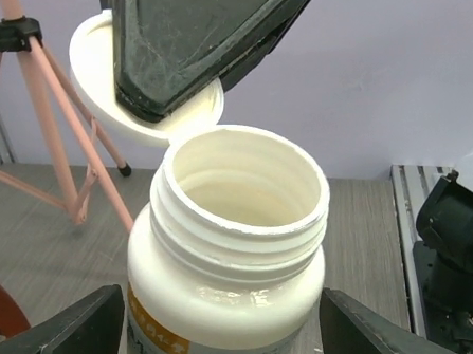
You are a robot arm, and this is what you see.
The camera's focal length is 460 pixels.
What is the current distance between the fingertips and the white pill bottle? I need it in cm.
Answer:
5.3
